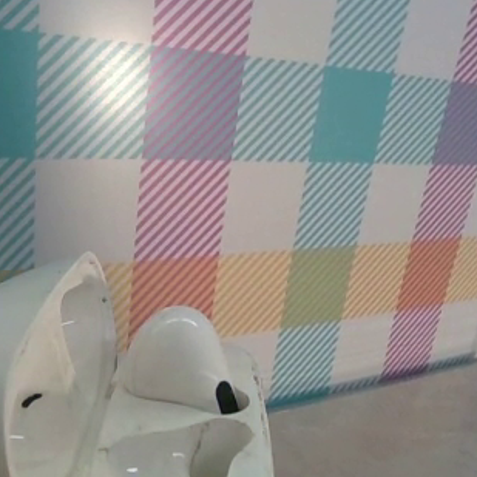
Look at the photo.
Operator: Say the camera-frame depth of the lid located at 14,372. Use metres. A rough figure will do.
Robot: 0.06 metres
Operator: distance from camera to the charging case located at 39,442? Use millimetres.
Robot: 64 millimetres
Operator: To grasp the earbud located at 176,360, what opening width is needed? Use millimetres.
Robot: 13 millimetres
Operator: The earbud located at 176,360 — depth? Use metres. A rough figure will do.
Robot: 0.08 metres
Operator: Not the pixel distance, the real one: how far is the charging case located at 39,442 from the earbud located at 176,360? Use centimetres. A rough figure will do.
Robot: 2 centimetres
